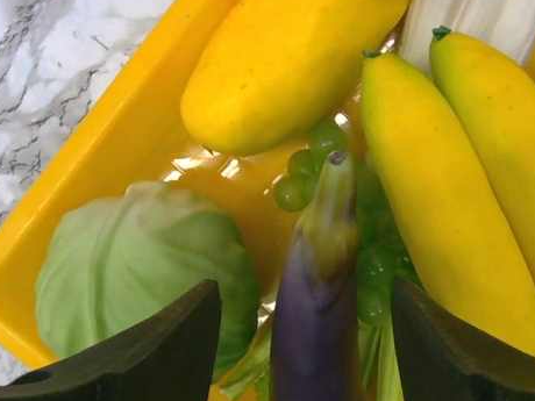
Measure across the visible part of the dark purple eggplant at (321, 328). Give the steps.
True span ~ 3.4 cm
Opposite edges: (274, 331), (357, 327)
Span in pixels = sqrt((357 - 274)**2 + (331 - 327)**2) = 83 px
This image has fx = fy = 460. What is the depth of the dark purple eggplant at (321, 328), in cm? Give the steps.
Depth = focal length * true span / span in pixels = 460 * 3.4 / 83 = 18.8 cm
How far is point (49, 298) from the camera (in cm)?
18.1
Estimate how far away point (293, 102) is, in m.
0.190
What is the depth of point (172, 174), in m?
0.249
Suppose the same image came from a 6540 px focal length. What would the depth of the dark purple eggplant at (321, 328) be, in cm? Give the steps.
Depth = focal length * true span / span in pixels = 6540 * 3.4 / 83 = 267.9 cm
